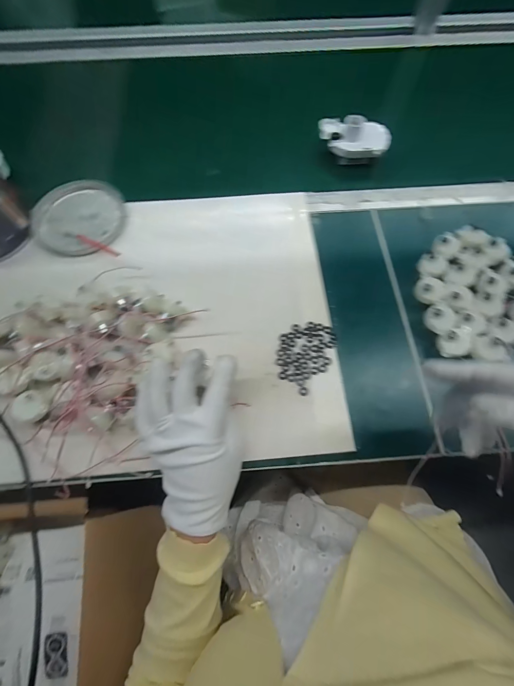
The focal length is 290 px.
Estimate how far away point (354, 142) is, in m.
0.442
